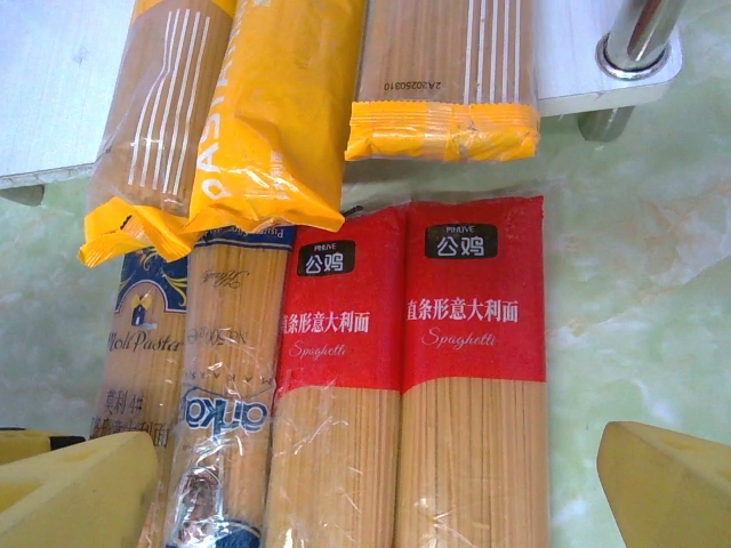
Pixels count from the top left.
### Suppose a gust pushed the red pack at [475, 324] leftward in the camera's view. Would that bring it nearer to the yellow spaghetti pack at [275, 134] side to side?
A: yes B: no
A

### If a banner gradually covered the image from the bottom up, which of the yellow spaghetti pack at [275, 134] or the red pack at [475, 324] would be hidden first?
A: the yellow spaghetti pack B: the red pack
B

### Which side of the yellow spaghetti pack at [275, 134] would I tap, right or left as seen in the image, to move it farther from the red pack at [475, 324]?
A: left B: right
B

